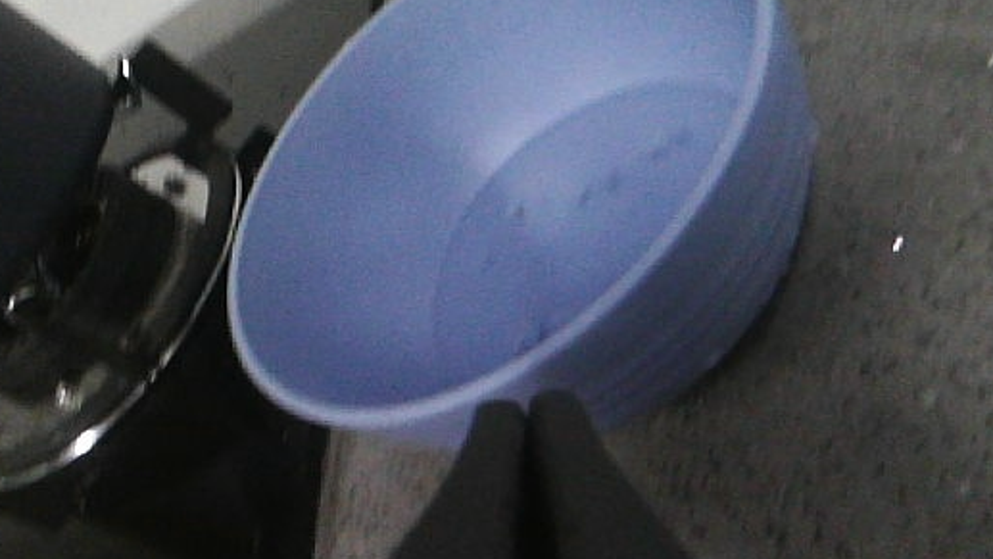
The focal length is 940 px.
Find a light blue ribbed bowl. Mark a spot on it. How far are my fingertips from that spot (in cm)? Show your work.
Where the fingertips would meet: pixel (537, 465), depth ≈ 11.7 cm
Light blue ribbed bowl: pixel (525, 173), depth ≈ 27.3 cm
Ahead = object depth - fingertip depth = 27.3 - 11.7 = 15.6 cm
Right of the fingertips ≈ -0.3 cm
Down from the fingertips ≈ -4.3 cm
Distance = √(ahead² + right² + down²) = √(15.6² + (-0.3)² + (-4.3)²) = 16.2 cm
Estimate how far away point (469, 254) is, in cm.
26.5
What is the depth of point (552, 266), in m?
0.254
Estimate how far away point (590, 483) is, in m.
0.090
